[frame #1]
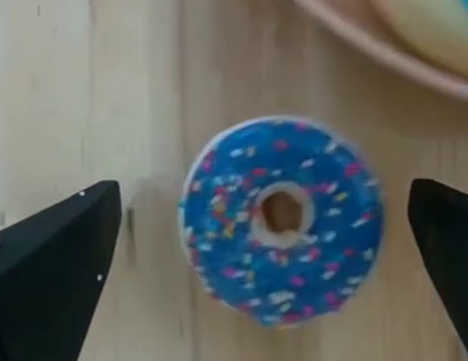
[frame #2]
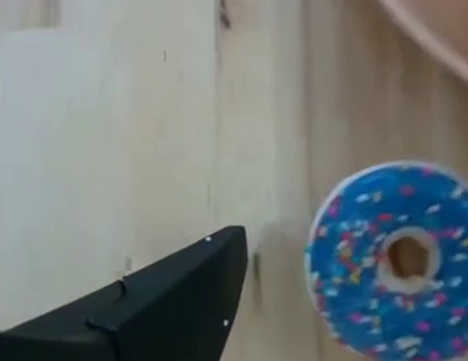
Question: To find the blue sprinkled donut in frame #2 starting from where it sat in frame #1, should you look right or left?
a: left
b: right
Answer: b

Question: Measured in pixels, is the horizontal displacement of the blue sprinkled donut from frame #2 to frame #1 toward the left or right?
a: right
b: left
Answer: b

